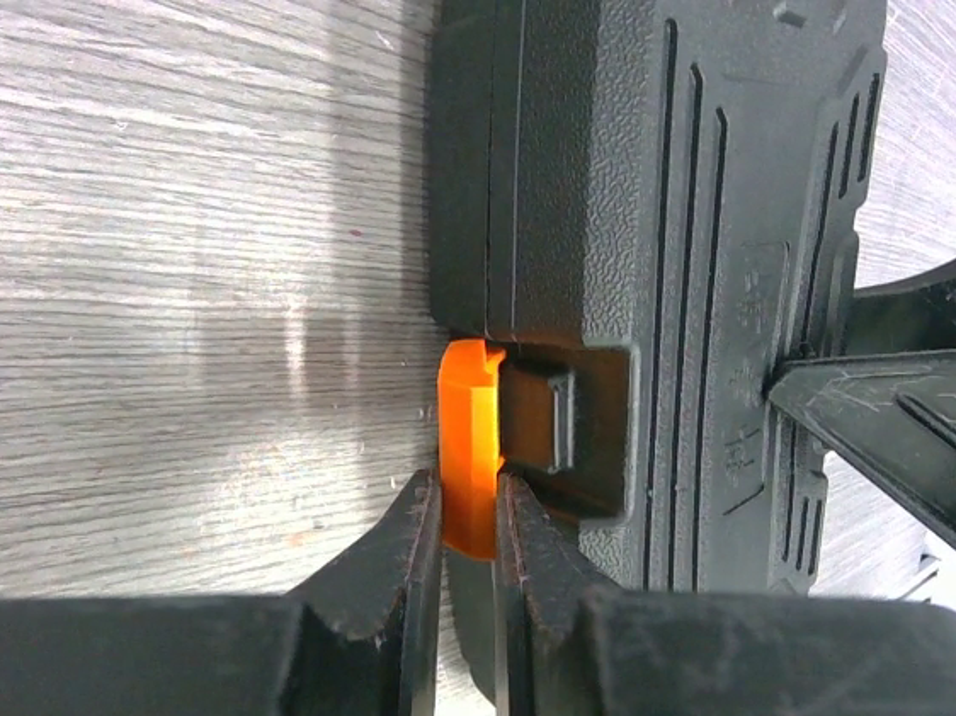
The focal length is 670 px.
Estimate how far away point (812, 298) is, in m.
0.205
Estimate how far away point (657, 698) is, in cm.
3.2
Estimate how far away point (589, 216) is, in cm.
13.3
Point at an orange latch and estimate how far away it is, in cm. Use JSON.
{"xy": [470, 460], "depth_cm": 14.0}
